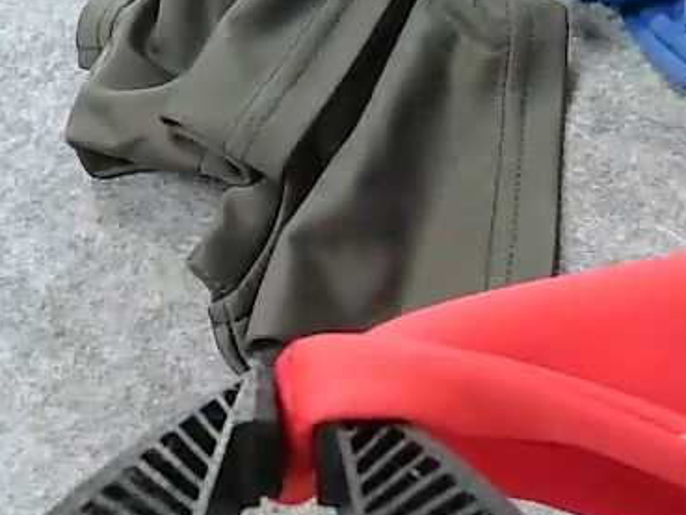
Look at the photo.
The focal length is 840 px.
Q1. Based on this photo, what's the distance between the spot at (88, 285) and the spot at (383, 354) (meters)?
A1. My estimate is 0.166 meters.

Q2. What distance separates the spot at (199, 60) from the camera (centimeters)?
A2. Close to 24.4 centimeters.

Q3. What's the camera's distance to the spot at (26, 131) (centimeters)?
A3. It's roughly 30.5 centimeters from the lens.

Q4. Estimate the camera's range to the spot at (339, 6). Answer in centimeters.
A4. Somewhere near 24.7 centimeters.

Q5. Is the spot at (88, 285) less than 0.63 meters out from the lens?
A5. yes

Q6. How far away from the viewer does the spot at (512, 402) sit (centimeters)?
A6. It's 12.3 centimeters away.

